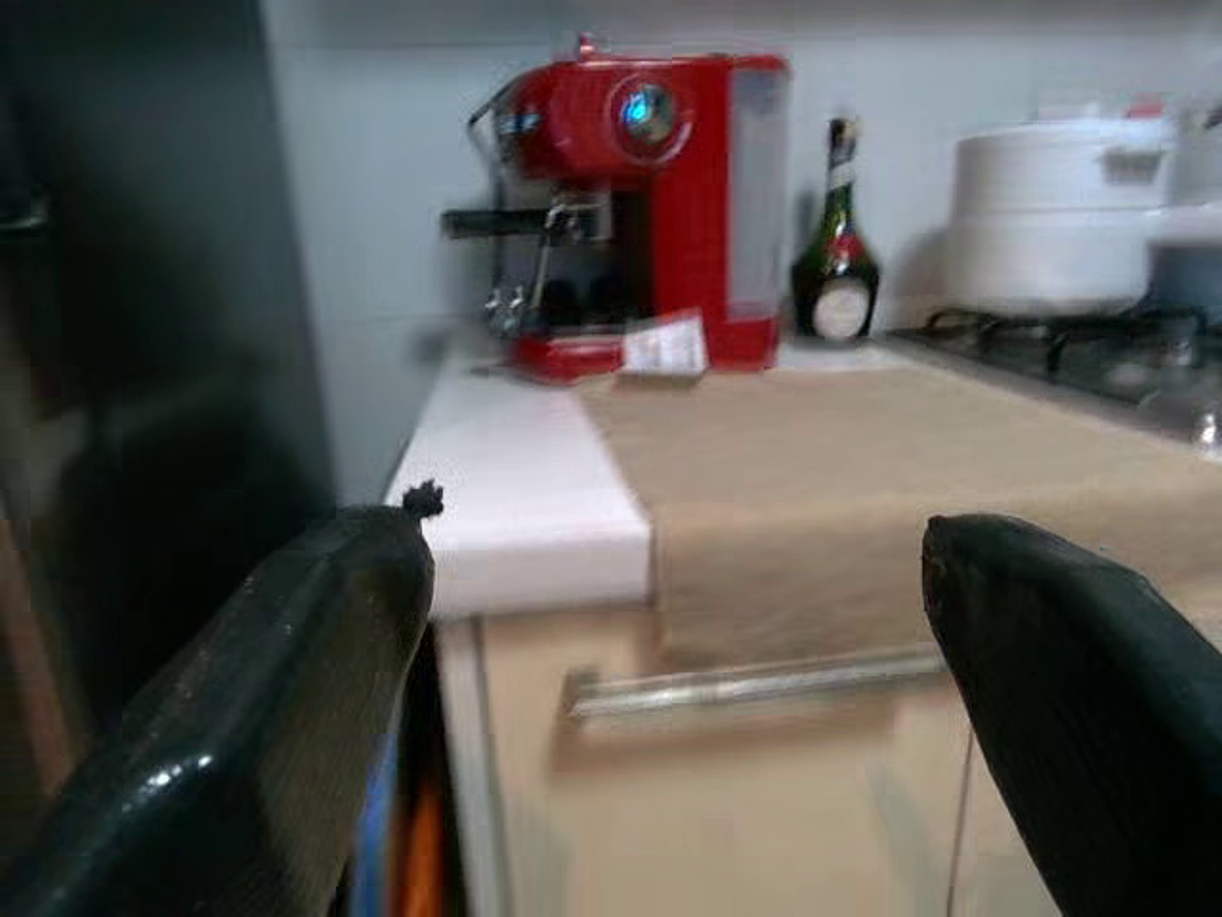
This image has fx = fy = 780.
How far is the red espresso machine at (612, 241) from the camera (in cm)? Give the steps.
Actual size ~ 25.9 cm
Edge pixels: (609, 369), (618, 56)
Apparent size = sqrt((618 - 609)**2 + (369 - 56)**2) = 313 px
Depth = focal length * actual size / apparent size = 780 * 25.9 / 313 = 64.5 cm
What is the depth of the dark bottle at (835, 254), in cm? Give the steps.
Actual size ~ 23.3 cm
Edge pixels: (835, 119), (835, 341)
Apparent size = 341 - 119 = 222 px
Depth = focal length * actual size / apparent size = 780 * 23.3 / 222 = 81.9 cm
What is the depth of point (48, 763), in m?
0.338
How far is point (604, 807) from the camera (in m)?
0.439
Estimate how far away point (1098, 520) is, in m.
0.406
